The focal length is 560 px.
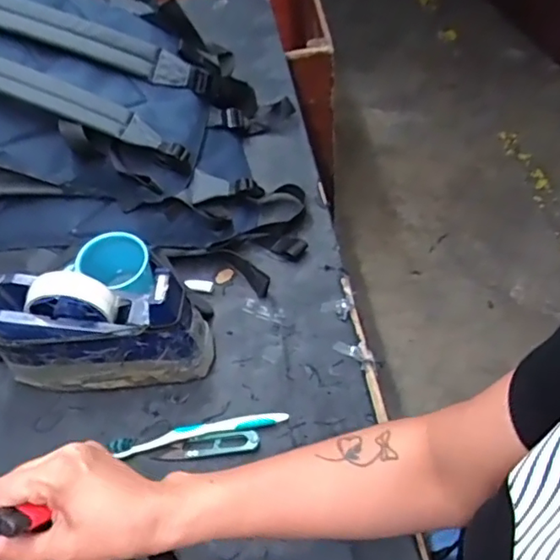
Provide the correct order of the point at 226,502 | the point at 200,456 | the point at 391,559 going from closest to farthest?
the point at 226,502 → the point at 391,559 → the point at 200,456

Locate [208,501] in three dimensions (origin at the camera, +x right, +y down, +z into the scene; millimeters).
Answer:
(-47, 144, 358)

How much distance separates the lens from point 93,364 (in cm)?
54.7

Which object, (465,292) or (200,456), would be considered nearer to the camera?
(200,456)

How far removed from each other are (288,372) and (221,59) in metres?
0.507

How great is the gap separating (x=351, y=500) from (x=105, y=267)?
1.290ft

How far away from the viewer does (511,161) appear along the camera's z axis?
2.000 metres

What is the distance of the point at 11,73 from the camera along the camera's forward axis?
2.194 feet

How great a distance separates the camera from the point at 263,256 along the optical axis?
679 mm

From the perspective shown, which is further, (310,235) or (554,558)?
(310,235)

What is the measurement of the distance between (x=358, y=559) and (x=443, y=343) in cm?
117.3

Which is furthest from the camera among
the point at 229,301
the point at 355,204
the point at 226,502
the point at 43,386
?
the point at 355,204

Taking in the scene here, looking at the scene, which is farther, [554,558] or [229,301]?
[229,301]

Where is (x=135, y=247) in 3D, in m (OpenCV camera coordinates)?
(-0.158, -0.036, 0.613)

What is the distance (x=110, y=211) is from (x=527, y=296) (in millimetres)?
1300

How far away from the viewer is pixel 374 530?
1.240 ft

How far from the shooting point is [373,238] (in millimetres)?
1751

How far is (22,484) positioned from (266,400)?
26.9cm

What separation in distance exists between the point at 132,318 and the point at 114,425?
0.366ft

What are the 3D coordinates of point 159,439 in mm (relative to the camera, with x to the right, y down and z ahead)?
(-116, 153, 530)

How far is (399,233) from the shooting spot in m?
1.800

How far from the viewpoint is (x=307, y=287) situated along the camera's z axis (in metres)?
0.640

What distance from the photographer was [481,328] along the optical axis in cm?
156.1
